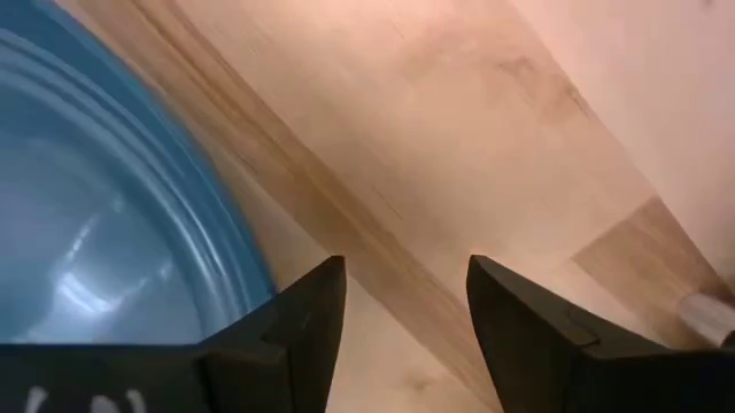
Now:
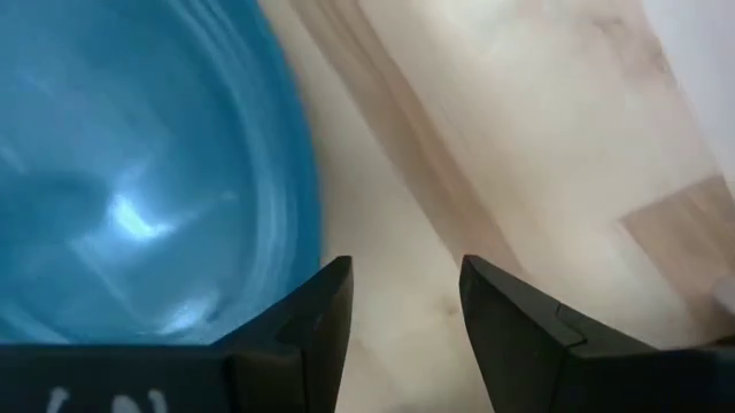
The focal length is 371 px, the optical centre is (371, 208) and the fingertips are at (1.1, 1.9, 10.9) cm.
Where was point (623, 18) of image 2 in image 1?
[529, 59]
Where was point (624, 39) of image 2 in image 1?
[534, 82]
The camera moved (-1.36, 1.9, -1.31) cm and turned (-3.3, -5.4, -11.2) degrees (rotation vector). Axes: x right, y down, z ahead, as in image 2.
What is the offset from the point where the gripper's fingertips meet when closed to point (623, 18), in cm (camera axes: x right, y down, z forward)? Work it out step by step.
In image 1: (529, 59)
Lens distortion: small
Without the rotation = (529, 59) rotated by (3.3, 5.4, 11.2) degrees = (607, 65)
Shift in y = 65 − 18 = 47 px
Pixels from centre = 65 − 208 = -143 px
Depth = (focal length × move down − pixels from centre × move ahead) ÷ shift = (371 × 1.9 − (-143) × (-1.31)) ÷ 47 = (704.9 − 187.33) ÷ 47 = 517.57 ÷ 47 = 11.0 cm
Right of the camera = (x − centre x) × depth ÷ focal length = (623 − 371) × 11.0 ÷ 371 = 7.5 cm
Down from the camera = (y − centre y) × depth ÷ focal length = (18 − 208) × 11.0 ÷ 371 = -5.6 cm
Offset = (right, down, depth) − fingertips = (7.5, -5.6, 11.0) − (1.1, 1.9, 10.9) = (6.4, -7.5, 0.1) cm
Would the fingertips close on that exact spot? no
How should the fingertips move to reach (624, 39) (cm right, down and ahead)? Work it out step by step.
In image 1: (534, 82)
Lens distortion: small
Without the rotation = (534, 82) rotated by (3.3, 5.4, 11.2) degrees = (607, 91)
Shift in y = 91 − 39 = 52 px
Pixels from centre = 91 − 208 = -117 px
Depth = (focal length × move down − pixels from centre × move ahead) ÷ shift = (371 × 1.9 − (-117) × (-1.31)) ÷ 52 = (704.9 − 153.27) ÷ 52 = 551.63 ÷ 52 = 10.6 cm
Right of the camera = (x − centre x) × depth ÷ focal length = (624 − 371) × 10.6 ÷ 371 = 7.2 cm
Down from the camera = (y − centre y) × depth ÷ focal length = (39 − 208) × 10.6 ÷ 371 = -4.8 cm
Offset = (right, down, depth) − fingertips = (7.2, -4.8, 10.6) − (1.1, 1.9, 10.9) = (6.1, -6.7, -0.3) cm
Would the fingertips close on that exact spot? no
